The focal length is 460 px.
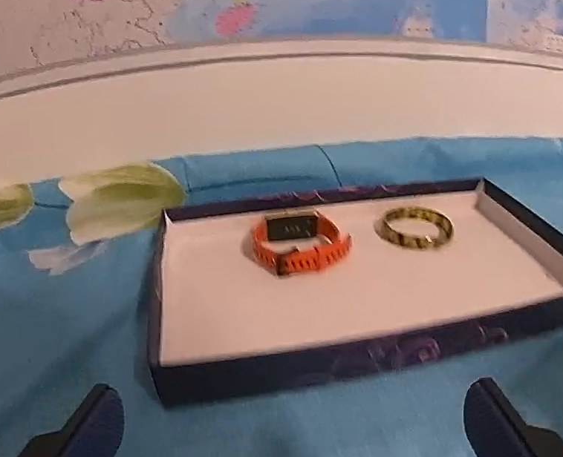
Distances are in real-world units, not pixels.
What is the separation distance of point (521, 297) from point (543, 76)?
1.123ft

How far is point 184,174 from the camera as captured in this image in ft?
1.42

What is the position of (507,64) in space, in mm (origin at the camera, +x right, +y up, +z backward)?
(261, 196, -463)

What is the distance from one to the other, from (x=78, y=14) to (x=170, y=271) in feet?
0.85

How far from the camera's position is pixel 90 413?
9.0 centimetres

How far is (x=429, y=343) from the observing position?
0.749ft

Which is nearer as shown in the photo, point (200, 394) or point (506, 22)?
point (200, 394)

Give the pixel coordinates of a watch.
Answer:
(301, 243)

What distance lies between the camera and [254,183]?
0.44 m

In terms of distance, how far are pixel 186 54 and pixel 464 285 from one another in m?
0.32

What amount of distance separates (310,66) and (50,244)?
301 millimetres

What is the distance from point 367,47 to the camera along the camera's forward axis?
431 millimetres

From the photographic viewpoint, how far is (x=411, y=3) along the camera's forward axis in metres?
0.42

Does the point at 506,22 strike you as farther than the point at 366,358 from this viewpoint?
Yes

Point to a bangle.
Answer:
(414,228)

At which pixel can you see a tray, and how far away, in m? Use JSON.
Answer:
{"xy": [364, 368], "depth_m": 0.227}

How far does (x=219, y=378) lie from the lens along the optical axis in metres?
0.21

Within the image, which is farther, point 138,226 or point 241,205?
point 138,226

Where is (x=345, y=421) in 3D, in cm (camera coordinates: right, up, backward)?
(3.1, -9.3, -20.7)

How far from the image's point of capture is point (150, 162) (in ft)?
1.41
